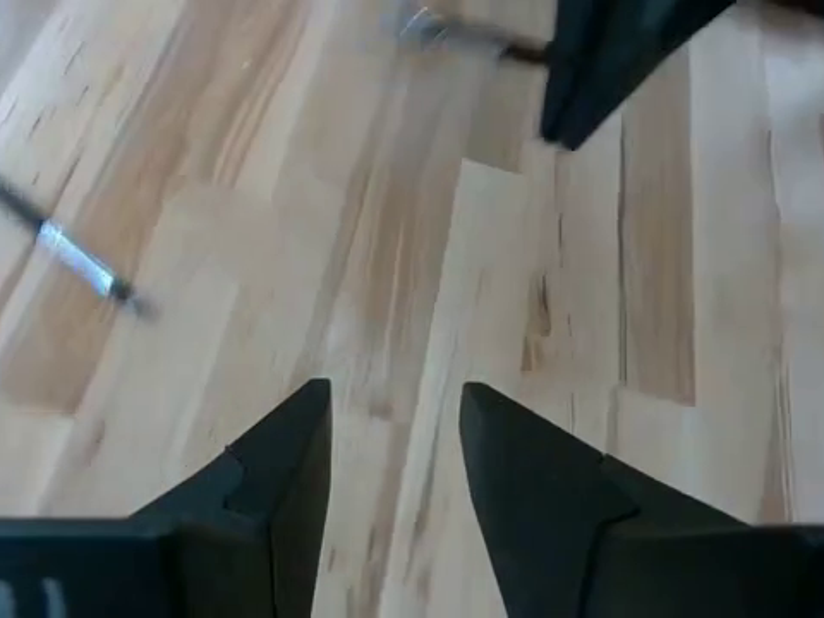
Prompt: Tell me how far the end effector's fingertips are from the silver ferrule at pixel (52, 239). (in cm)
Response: 19.8 centimetres

